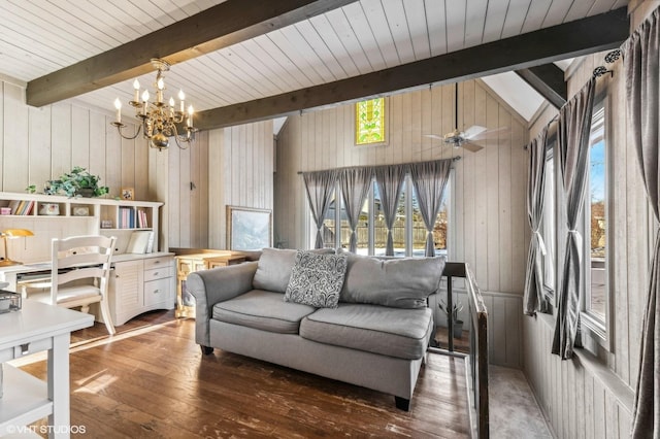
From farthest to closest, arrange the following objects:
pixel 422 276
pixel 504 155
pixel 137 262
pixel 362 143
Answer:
1. pixel 362 143
2. pixel 504 155
3. pixel 137 262
4. pixel 422 276

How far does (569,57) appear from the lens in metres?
2.10

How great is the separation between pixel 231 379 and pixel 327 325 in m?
0.87

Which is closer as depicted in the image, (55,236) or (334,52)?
(334,52)

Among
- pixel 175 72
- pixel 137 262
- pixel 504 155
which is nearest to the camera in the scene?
pixel 175 72

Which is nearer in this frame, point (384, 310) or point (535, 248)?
point (384, 310)

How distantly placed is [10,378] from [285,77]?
2.95 meters

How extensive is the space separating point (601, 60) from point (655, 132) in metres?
1.08

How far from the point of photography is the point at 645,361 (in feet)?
4.15

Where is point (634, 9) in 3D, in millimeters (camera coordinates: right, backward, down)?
(1858, -1782, -1279)

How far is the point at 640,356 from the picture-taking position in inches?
51.5

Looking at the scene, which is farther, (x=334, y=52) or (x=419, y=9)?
(x=334, y=52)

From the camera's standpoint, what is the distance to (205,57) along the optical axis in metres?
2.70

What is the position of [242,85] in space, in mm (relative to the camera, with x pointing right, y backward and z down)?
(-962, -3227, -1485)

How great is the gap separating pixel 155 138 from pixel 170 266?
2.38 metres

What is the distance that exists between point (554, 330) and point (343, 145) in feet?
14.4

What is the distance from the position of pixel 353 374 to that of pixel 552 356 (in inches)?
81.7

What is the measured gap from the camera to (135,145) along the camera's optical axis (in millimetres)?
4293

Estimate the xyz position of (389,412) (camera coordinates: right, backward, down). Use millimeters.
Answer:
(381, -1877, 1241)

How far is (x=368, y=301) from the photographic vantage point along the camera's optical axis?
2529 millimetres

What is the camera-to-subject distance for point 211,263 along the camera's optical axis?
3.68 metres

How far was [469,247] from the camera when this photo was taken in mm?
4762

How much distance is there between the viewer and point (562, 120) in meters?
2.44
